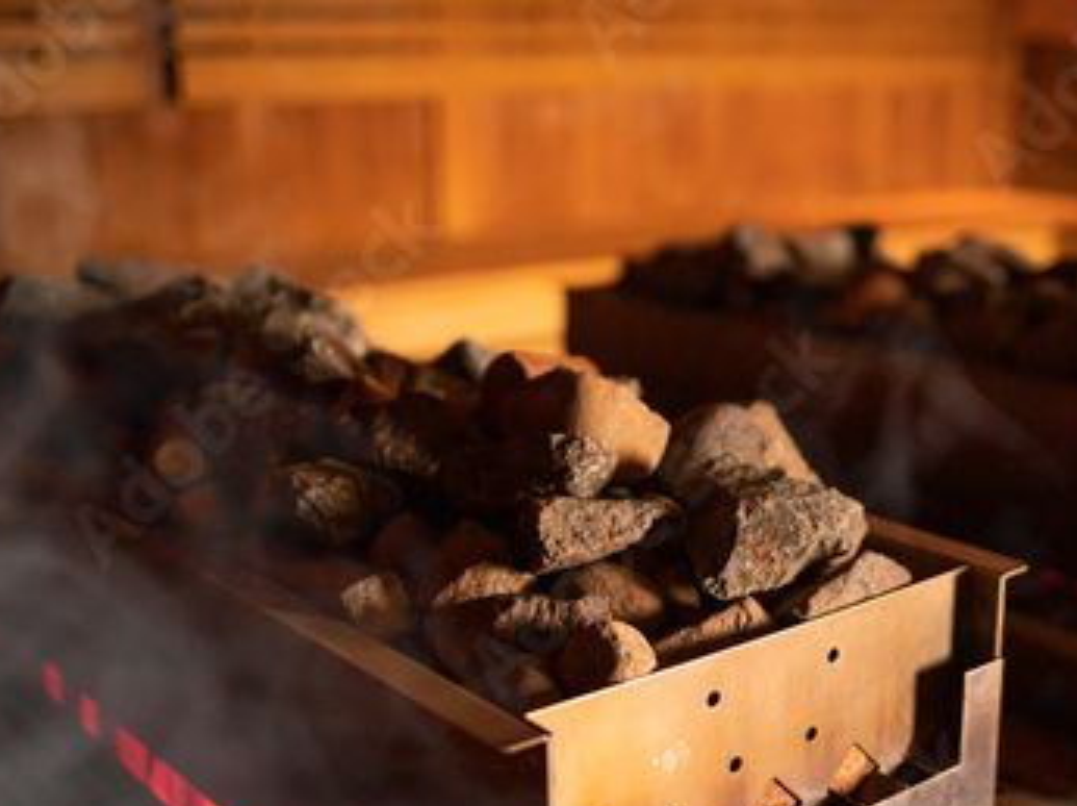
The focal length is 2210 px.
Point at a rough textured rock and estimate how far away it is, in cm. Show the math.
Position in the image: (504, 629)
Opposite edges: (429, 641), (607, 610)
Size in pixels = √((607 − 429)² + (641 − 610)²) = 181 px
Real size ≈ 9.8 cm
Depth = focal length × real size / size in pixels = 2210 × 9.8 / 181 = 119.7 cm
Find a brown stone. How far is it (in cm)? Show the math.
Position in the image: (769, 532)
Opposite edges: (688, 551), (863, 510)
Size in pixels = √((863 − 688)² + (551 − 510)²) = 180 px
Real size ≈ 10.2 cm
Depth = focal length × real size / size in pixels = 2210 × 10.2 / 180 = 125.2 cm
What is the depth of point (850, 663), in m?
1.24
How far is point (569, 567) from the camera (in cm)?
125.7
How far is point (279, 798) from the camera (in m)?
1.27
